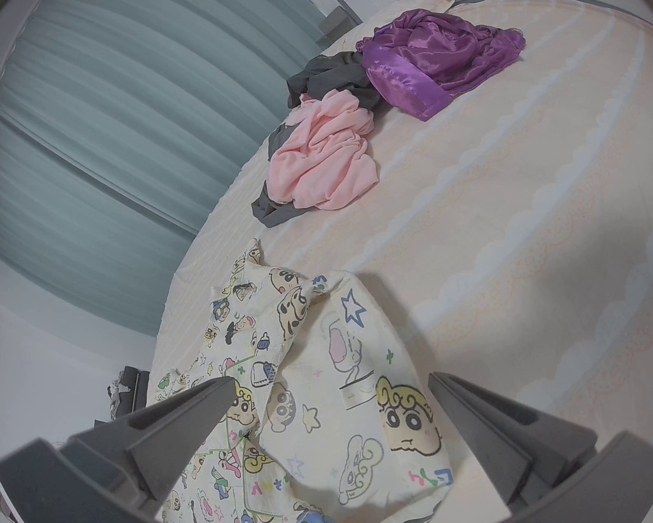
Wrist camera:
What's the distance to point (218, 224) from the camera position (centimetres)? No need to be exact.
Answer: 76
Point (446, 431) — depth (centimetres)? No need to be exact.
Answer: 8
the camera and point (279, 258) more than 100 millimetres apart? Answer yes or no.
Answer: yes
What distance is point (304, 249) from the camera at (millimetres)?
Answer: 257
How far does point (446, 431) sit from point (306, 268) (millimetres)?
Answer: 196
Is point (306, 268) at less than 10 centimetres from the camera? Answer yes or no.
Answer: no
